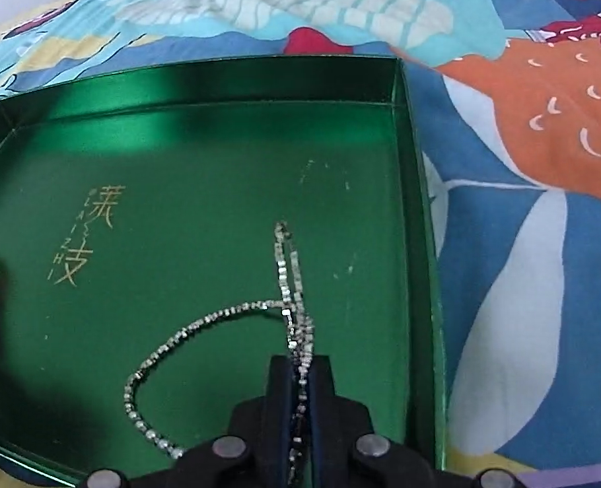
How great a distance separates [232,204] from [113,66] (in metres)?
0.230

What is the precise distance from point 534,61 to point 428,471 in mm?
295

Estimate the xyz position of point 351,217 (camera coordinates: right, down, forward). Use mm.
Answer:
(22, -11, 172)

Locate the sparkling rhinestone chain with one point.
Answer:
(193, 327)

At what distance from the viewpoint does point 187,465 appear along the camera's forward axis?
70mm

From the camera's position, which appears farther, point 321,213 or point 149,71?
point 149,71

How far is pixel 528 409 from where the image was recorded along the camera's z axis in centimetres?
10.1

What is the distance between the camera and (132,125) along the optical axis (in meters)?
0.237

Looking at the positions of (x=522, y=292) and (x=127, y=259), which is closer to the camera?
(x=522, y=292)

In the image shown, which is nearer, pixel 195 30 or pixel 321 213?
pixel 321 213

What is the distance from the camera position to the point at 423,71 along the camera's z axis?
0.748 ft

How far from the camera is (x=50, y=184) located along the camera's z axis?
21.0 centimetres

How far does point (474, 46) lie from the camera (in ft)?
0.896

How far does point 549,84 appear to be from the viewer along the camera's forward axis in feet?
0.699

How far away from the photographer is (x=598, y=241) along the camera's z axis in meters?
0.128

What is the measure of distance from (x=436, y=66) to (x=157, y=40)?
10.11 inches

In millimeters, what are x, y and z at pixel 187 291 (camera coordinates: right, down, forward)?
(-44, 18, 154)

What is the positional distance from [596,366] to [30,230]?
26.3cm
